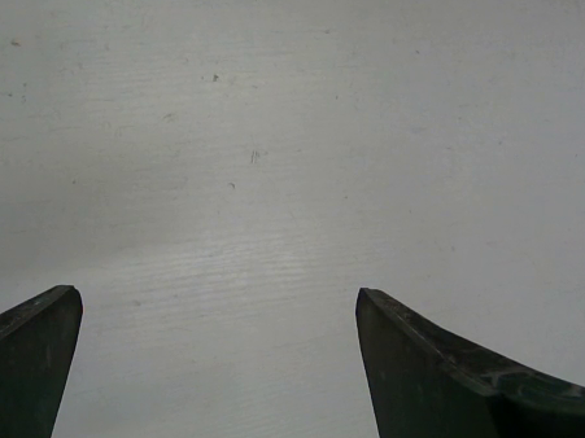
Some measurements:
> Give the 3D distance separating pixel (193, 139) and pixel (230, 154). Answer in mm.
21 mm
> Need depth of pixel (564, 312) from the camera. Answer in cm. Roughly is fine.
38 cm
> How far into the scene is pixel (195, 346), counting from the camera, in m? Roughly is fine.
0.27 m
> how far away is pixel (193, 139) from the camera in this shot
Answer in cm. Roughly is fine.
26 cm
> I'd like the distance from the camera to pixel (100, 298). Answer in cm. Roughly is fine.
25 cm
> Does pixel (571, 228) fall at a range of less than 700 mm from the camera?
yes
